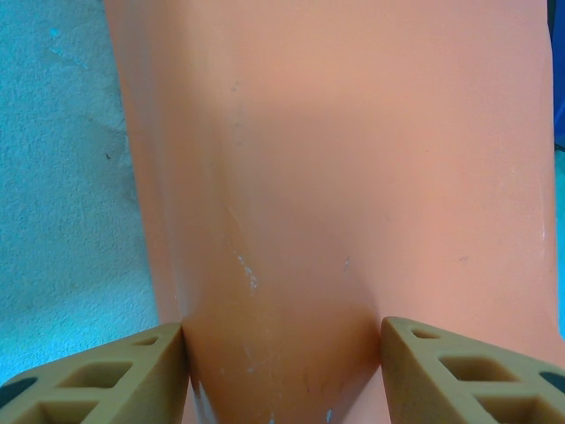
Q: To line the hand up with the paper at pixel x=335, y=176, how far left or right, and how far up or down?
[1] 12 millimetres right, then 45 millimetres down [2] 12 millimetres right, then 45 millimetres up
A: [2]
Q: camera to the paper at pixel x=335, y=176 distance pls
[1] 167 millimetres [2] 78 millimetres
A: [2]
